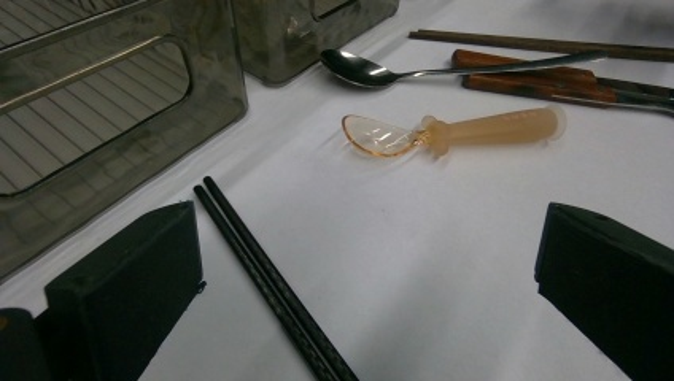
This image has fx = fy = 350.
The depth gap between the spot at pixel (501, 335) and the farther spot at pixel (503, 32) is 15.0 cm.
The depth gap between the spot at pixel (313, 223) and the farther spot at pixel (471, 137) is 3.0 cm.
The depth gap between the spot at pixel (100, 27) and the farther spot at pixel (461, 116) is 10.1 cm.
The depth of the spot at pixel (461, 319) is 14.0 cm.
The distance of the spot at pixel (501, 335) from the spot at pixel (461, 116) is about 13.1 cm.
